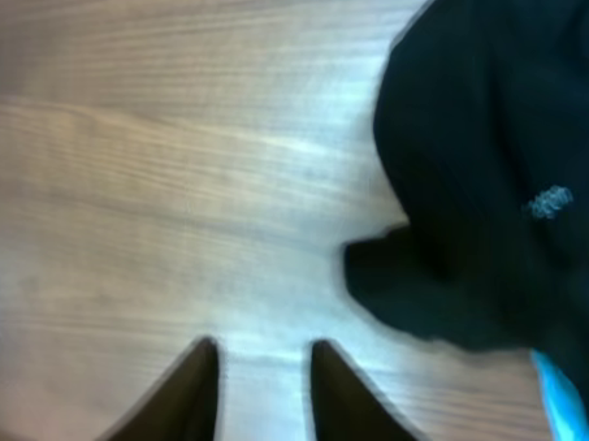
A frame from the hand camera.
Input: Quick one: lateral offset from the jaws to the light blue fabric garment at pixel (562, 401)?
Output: right by 20.4 centimetres
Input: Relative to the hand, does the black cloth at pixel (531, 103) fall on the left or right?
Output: right
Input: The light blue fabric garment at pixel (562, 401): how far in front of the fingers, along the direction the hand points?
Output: 13.3 centimetres
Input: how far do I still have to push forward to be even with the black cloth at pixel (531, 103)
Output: 18.6 centimetres
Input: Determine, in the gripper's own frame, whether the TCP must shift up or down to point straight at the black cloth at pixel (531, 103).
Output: up
